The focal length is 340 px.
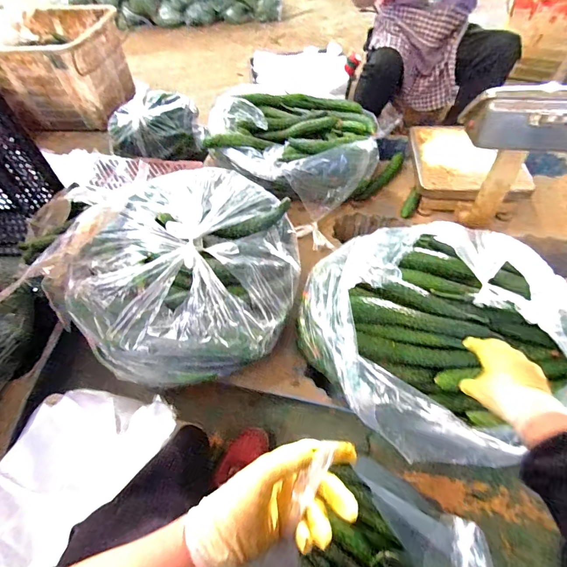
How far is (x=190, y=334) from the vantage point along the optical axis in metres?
0.568

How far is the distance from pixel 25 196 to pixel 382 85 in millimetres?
1268

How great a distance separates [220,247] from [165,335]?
195 mm

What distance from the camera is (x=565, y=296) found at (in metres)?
0.616

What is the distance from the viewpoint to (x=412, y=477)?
29.55 inches

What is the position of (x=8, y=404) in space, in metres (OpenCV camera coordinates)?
(-0.582, 0.256, 0.724)

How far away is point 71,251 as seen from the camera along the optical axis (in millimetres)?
667

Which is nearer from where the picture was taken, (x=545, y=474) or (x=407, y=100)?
(x=545, y=474)

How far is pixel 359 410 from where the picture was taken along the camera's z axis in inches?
20.11

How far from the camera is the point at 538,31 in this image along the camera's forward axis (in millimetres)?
1591

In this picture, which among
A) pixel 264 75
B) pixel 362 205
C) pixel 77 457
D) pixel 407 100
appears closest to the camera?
pixel 77 457

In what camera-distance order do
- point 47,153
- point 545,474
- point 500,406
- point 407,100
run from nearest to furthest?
point 545,474 < point 500,406 < point 407,100 < point 47,153

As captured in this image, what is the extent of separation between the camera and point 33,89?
1.509 m

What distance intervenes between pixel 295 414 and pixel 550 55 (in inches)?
79.96

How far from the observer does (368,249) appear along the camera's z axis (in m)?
0.664

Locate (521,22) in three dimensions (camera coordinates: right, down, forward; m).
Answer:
(1.115, -1.226, 1.606)

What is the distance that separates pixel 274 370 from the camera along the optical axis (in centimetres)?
73.6

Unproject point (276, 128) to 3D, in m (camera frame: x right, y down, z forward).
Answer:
(-0.021, -0.462, 1.019)

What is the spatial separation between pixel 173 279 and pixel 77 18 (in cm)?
194.9

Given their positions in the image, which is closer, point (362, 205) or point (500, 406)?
point (500, 406)

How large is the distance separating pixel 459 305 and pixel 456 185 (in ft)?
1.516

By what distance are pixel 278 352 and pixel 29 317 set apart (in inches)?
22.47

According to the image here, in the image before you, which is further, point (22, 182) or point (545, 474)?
point (22, 182)
